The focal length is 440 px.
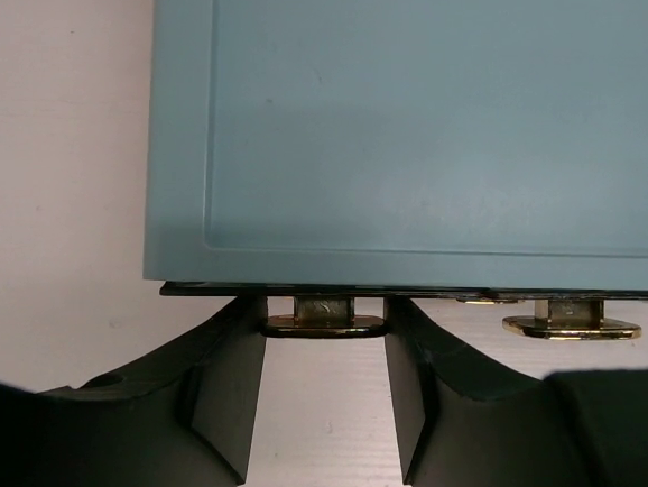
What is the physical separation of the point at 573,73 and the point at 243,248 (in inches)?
3.55

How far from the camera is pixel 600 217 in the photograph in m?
0.103

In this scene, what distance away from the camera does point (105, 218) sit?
24.6cm

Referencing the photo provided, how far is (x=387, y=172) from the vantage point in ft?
0.338

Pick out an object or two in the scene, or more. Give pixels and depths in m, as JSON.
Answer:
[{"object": "brass handle", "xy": [324, 311], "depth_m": 0.128}, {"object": "teal drawer box", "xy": [427, 131], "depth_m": 0.104}]

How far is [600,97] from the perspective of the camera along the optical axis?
10.4 cm

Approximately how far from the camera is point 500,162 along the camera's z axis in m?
0.104

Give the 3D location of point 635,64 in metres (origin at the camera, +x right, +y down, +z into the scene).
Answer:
(0.077, -0.044, 0.105)

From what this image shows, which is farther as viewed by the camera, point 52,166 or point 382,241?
point 52,166

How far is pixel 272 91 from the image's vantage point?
0.337 feet

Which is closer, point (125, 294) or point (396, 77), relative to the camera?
point (396, 77)

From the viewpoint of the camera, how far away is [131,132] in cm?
24.8

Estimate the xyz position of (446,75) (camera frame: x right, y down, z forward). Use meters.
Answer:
(0.029, -0.040, 0.104)

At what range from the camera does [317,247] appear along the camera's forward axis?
0.102 m

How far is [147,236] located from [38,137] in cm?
19.7

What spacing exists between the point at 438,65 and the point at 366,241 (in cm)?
4.6

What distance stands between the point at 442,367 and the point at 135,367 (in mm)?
57
